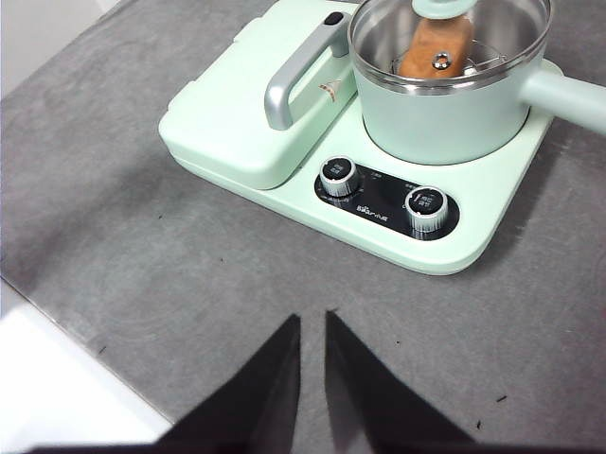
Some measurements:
Locate the orange-brown potato with one point. (Use "unknown" if it's out of view.)
(435, 45)

How far is the point at (353, 270) located from the point at (1, 171)? Answer in a sentence.
My estimate is 560mm.

